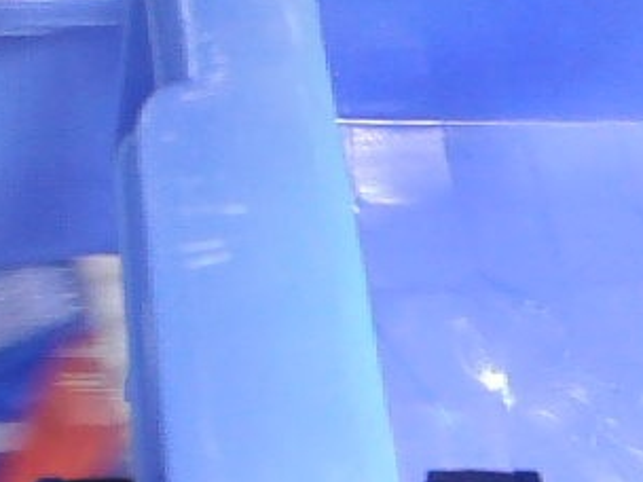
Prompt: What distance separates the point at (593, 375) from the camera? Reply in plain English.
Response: The depth of the point at (593, 375) is 312mm.

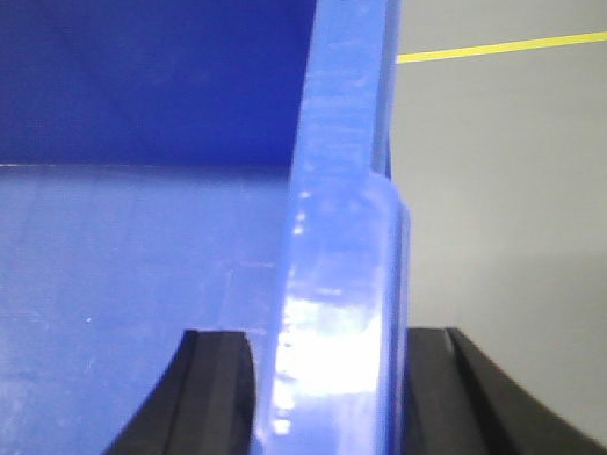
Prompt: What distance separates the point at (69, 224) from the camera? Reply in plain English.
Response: The depth of the point at (69, 224) is 376mm.

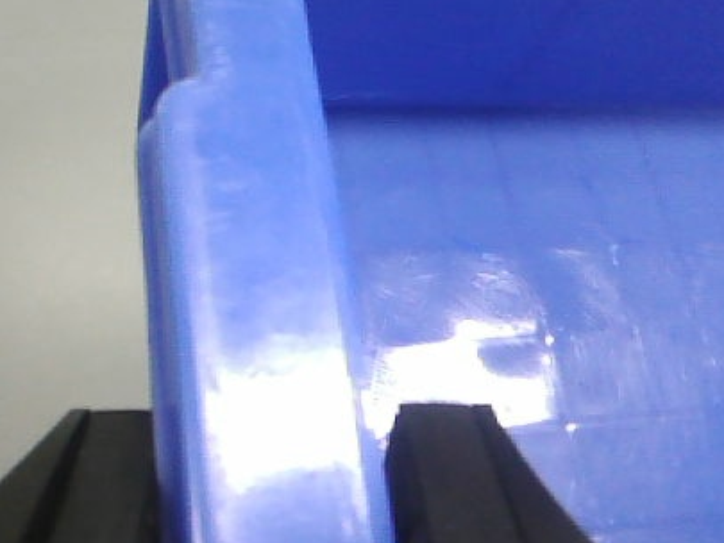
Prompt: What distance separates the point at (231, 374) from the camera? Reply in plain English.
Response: The depth of the point at (231, 374) is 88mm.

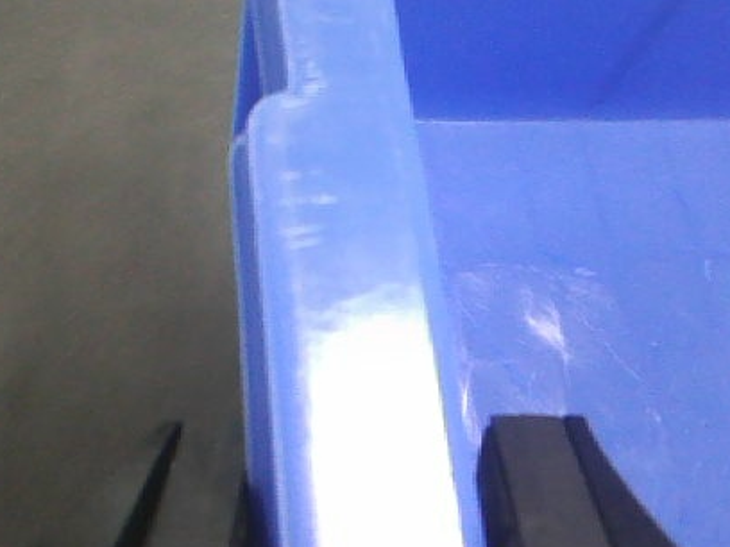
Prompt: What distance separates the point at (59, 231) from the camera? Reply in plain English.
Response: The depth of the point at (59, 231) is 580mm.

